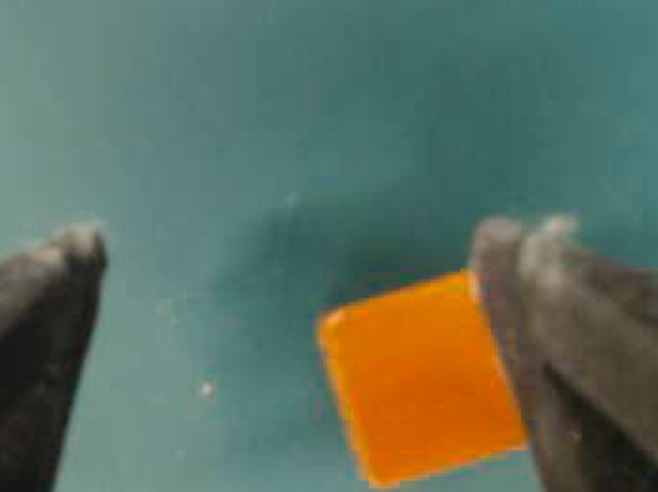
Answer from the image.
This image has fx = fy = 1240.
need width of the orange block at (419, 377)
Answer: approximately 2.1 centimeters
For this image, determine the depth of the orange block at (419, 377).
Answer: approximately 15.4 centimeters
